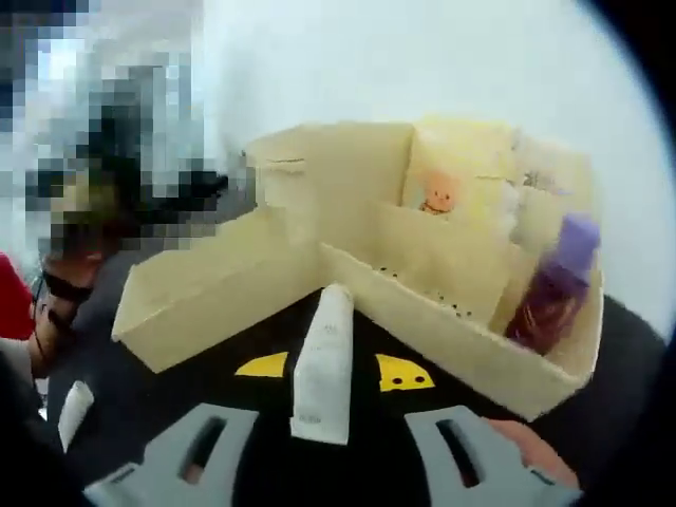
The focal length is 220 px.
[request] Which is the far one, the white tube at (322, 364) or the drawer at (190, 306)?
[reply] drawer
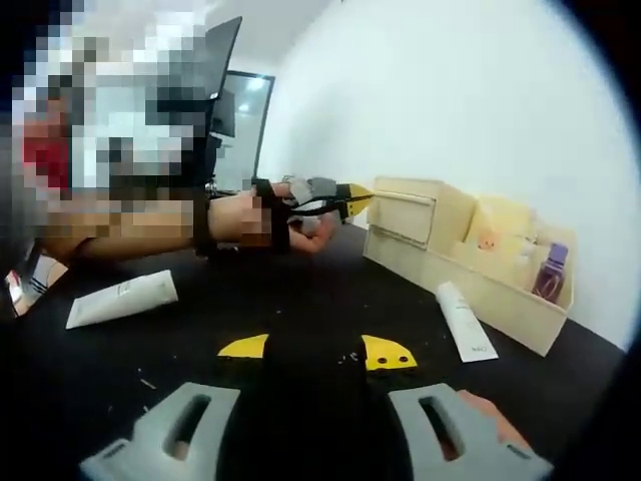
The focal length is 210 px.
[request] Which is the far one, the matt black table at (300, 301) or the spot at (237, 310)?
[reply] matt black table at (300, 301)
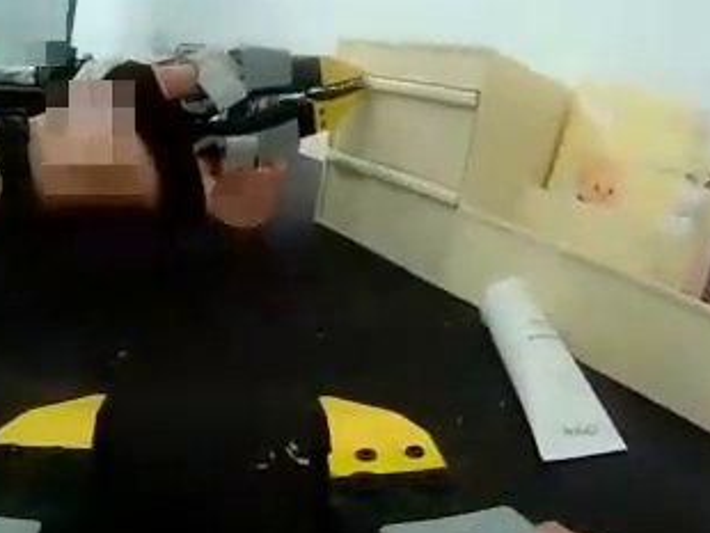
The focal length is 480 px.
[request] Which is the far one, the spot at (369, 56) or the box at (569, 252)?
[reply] spot at (369, 56)
